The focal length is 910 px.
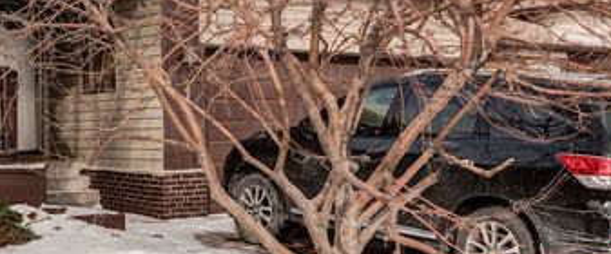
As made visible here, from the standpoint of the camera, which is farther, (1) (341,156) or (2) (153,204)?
(2) (153,204)

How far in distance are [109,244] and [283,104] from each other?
374 centimetres

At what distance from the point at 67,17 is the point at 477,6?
4755 millimetres

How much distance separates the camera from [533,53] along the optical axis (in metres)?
4.57

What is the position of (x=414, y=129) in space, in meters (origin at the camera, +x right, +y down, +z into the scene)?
(0.52, 0.01, 4.46)

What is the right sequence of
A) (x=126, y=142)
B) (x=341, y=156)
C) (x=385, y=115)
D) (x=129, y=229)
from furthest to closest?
1. (x=126, y=142)
2. (x=129, y=229)
3. (x=385, y=115)
4. (x=341, y=156)

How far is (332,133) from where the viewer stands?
4.69 metres

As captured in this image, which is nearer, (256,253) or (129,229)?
(256,253)

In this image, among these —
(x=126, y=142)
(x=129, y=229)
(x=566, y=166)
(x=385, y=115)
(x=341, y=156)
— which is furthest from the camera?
(x=126, y=142)

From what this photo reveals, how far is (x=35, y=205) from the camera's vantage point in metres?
9.70

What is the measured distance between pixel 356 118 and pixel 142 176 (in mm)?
7295

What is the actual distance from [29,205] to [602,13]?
7.20 meters

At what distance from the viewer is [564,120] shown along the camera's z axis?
19.7 feet

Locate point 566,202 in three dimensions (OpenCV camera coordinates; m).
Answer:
(1.82, 0.53, 6.54)

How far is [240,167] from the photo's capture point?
9351 millimetres

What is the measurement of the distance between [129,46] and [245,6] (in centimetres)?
104

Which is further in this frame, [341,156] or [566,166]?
[566,166]

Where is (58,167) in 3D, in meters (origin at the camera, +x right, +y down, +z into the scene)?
(-3.03, 0.50, 10.91)

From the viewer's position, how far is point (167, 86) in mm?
4648

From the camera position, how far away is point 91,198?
1085 centimetres

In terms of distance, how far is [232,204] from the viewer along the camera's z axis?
4.94 meters

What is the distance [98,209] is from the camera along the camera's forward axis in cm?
1037

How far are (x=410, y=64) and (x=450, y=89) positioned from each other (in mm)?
1493
